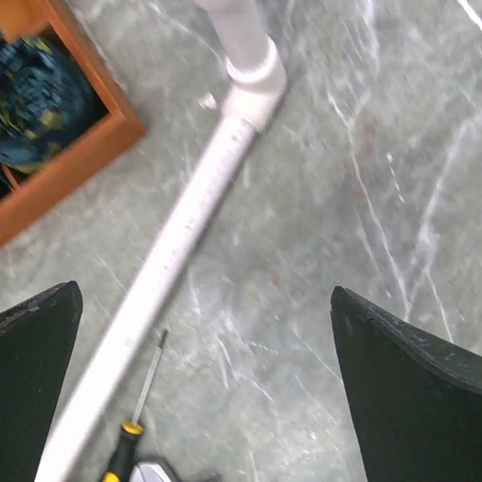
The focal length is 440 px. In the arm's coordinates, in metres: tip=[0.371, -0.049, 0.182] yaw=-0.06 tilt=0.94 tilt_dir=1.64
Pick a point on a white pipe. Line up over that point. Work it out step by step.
White pipe: at (257, 89)
Spot straight below the gripper: (255, 276)
Offset right in the image ≈ 0.005 m
Offset up in the image ≈ 0.122 m
Image right, in the arm's axes = (cos(yaw), sin(yaw)) = (cos(-0.06), sin(-0.06)) = (0.998, -0.060)
Image up, in the arm's axes = (-sin(yaw), cos(yaw)) = (0.060, 0.998)
Move = offset right × image right + offset up × image up = 0.005 × (0.998, -0.060) + 0.122 × (0.060, 0.998) = (0.012, 0.121) m
New position = tip + move = (0.371, -0.049) + (0.012, 0.121) = (0.383, 0.072) m
Distance to move = √(0.012² + 0.121²) = 0.122 m
Lined up to begin with (within 0.02 m)? 0.122 ≥ 0.02, so no
